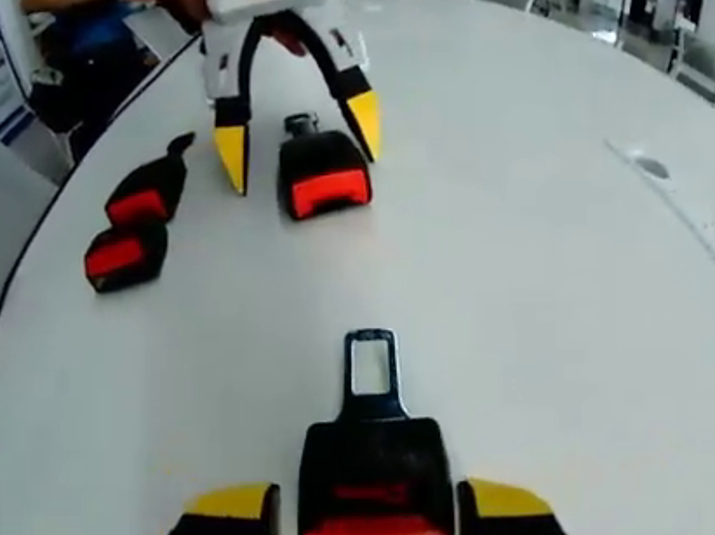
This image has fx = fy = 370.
Prompt: please estimate depth for the point at (244,75)
Response: approximately 21.8 centimeters

Prompt: Give the depth of the point at (261,501) relative to the camera.
Response: approximately 8.2 centimeters

Prompt: Depth to the point at (209,214), please.
Response: approximately 23.9 centimeters

